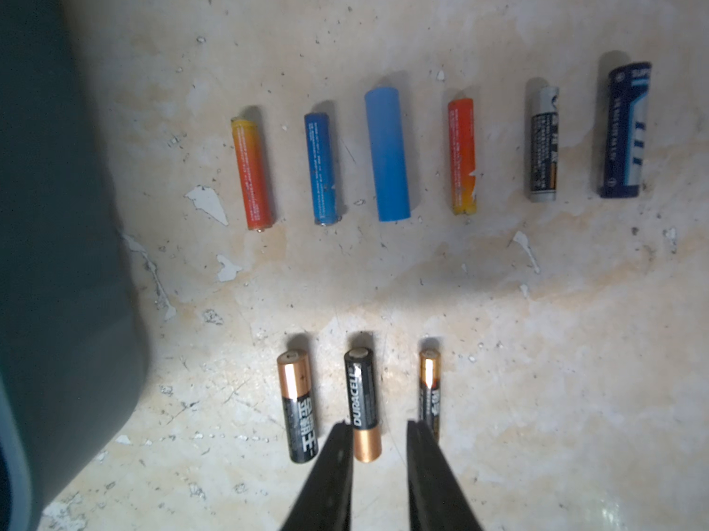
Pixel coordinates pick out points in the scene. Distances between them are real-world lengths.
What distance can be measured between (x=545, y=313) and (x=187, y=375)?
17.5cm

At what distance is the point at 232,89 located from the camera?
0.444 ft

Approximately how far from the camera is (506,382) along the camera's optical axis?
15.2cm

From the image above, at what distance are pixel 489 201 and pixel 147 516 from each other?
0.763 ft

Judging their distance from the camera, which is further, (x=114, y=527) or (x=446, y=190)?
(x=114, y=527)

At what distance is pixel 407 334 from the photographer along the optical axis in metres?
0.150

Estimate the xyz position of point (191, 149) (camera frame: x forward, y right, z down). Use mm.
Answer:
(140, -71, -48)

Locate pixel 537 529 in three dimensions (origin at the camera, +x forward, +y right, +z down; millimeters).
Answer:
(165, 97, 130)

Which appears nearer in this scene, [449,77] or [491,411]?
[449,77]

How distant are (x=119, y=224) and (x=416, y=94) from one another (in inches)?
5.63

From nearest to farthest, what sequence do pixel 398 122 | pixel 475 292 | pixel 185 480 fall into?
pixel 398 122 < pixel 475 292 < pixel 185 480

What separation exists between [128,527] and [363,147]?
22.5 cm

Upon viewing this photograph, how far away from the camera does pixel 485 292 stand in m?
0.144

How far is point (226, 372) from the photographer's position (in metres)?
0.158

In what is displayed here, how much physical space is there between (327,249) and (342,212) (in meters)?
0.017

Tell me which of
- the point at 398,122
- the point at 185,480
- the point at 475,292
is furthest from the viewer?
the point at 185,480

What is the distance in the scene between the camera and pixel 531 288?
14.3cm

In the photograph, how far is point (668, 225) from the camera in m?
0.135

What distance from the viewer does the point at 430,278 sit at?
0.475 ft

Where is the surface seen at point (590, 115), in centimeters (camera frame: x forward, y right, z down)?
(12.9, 10.0, -5.9)

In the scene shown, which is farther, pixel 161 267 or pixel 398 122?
pixel 161 267

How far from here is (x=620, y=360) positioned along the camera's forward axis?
0.482ft

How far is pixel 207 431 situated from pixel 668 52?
262 millimetres
